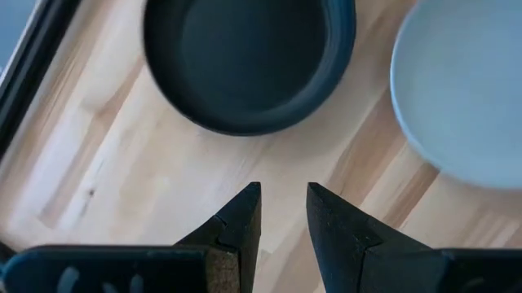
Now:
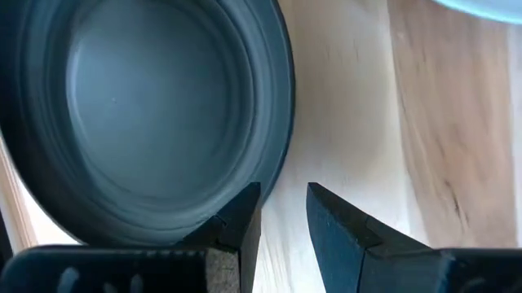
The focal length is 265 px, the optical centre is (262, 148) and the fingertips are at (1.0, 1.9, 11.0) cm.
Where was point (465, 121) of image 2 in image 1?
[368, 163]
